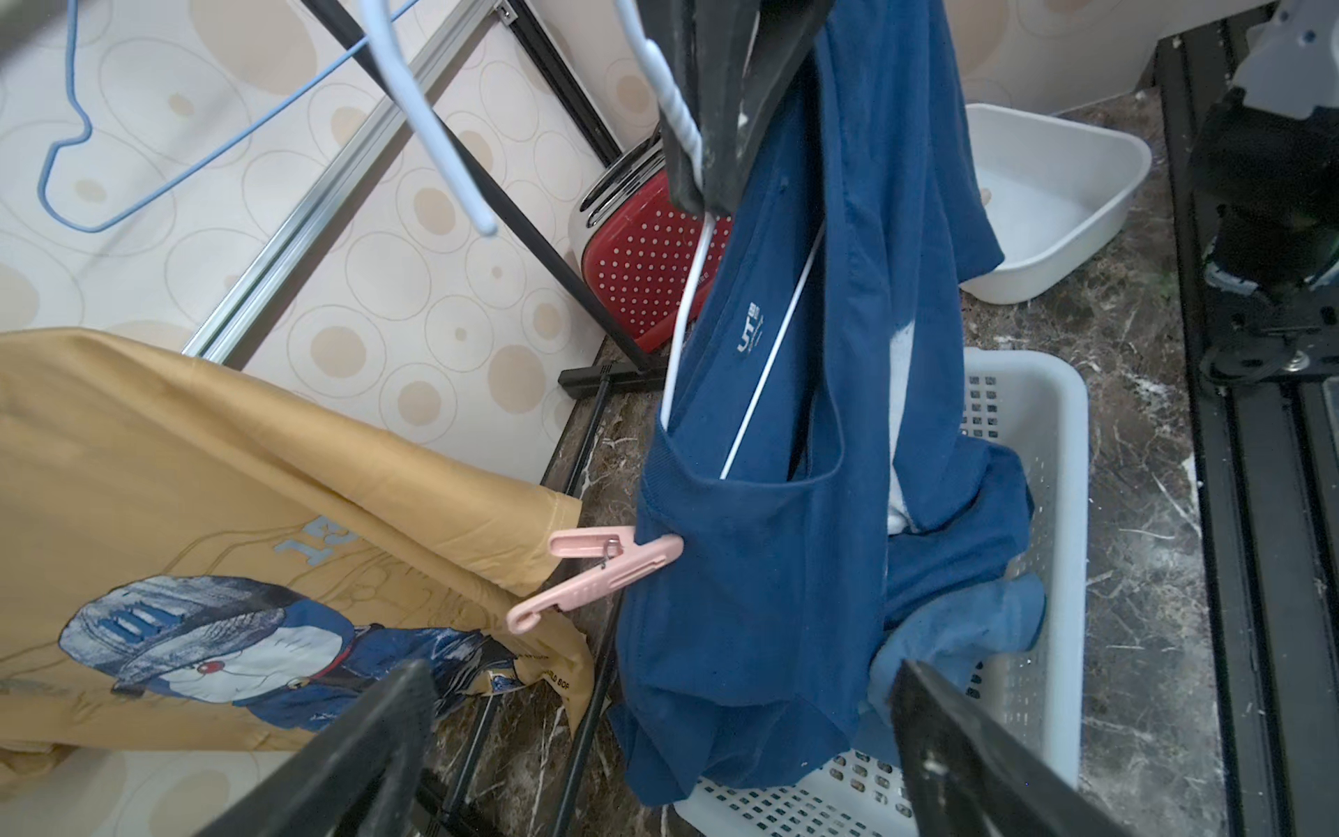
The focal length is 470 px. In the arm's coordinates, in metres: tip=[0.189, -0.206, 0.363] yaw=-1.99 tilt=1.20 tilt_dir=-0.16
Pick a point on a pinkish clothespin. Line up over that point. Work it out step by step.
Pinkish clothespin: at (634, 559)
Going straight down, the gripper lands at: (946, 764)
Gap right in the image ≈ -0.059 m
Gap up in the image ≈ 0.059 m
Image right, in the arm's axes = (cos(yaw), sin(yaw)) = (cos(-1.99), sin(-1.99)) = (-0.407, -0.913)
Image up, in the arm's axes = (-sin(yaw), cos(yaw)) = (0.913, -0.407)
Move = gap right * image right + gap up * image up = -0.059 * (-0.407, -0.913) + 0.059 * (0.913, -0.407) = (0.078, 0.030) m
Target = tip + move = (0.189, -0.206) + (0.078, 0.030) = (0.267, -0.176) m
Length of the move = sqrt(0.078^2 + 0.030^2) = 0.084 m
Lined up before moving (within 0.02 m)? 0.084 >= 0.02, so no
